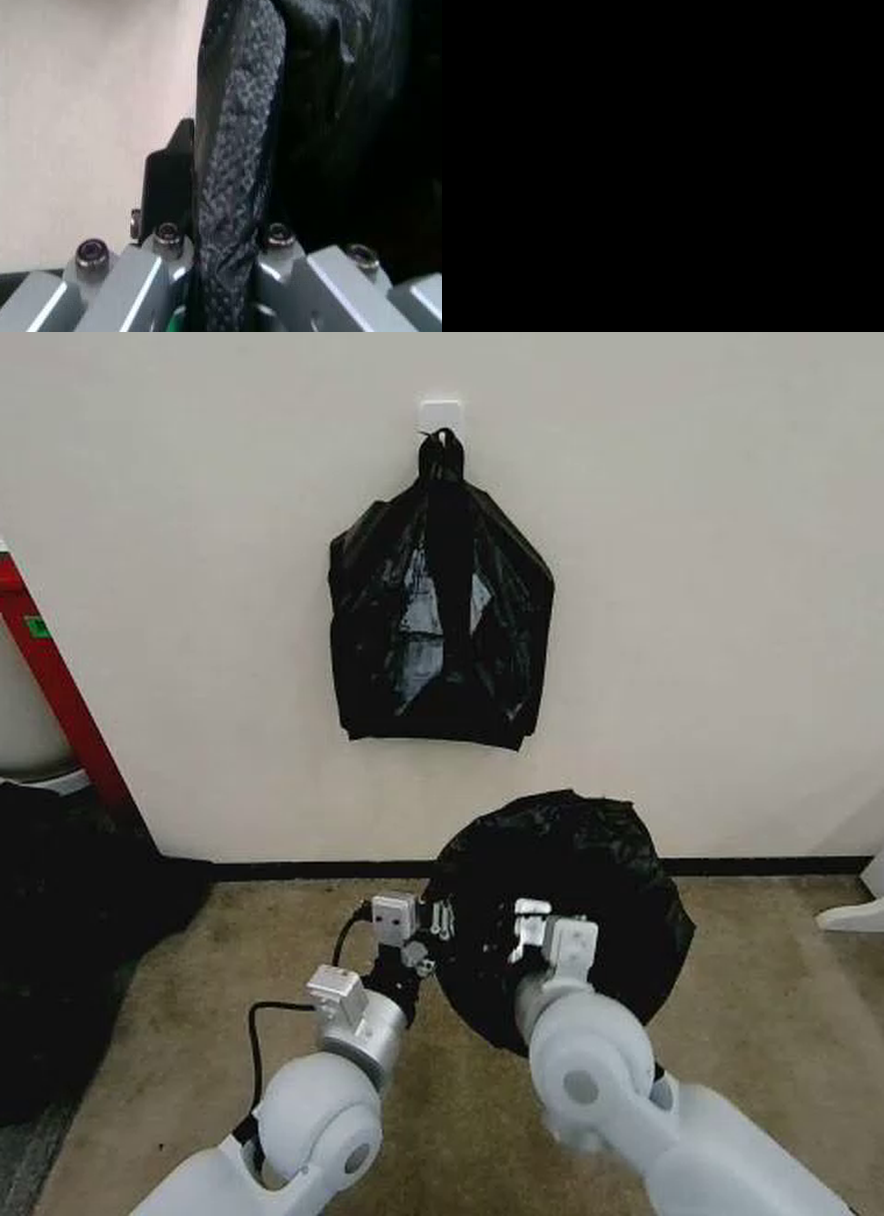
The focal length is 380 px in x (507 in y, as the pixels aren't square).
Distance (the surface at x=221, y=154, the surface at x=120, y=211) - 19 inches
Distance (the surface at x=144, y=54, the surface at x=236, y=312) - 16 inches
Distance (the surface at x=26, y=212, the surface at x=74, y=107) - 5 inches
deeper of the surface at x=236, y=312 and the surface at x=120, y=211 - the surface at x=120, y=211
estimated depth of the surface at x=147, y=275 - 3 inches
